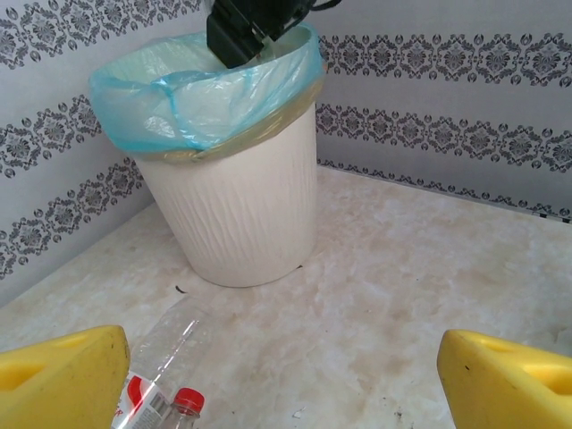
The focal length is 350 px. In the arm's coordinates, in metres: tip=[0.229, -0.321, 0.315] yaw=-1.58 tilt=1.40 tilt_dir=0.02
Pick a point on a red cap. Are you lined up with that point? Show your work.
Red cap: at (188, 398)
Spot straight below the gripper: below the picture
Gap right in the picture ≈ -0.126 m
Gap up in the picture ≈ 0.119 m
Picture right, in the arm's axes = (cos(yaw), sin(yaw)) = (cos(-1.58), sin(-1.58)) = (-0.009, -1.000)
Picture up, in the arm's axes = (-sin(yaw), cos(yaw)) = (1.000, -0.009)
Move = gap right × picture right + gap up × picture up = -0.126 × (-0.009, -1.000) + 0.119 × (1.000, -0.009) = (0.120, 0.125) m
New position = tip + move = (0.229, -0.321) + (0.120, 0.125) = (0.349, -0.196) m
Length of the move = √(0.120² + 0.125²) = 0.173 m
Lined up (within 0.02 m)? 0.173 ≥ 0.02, so no
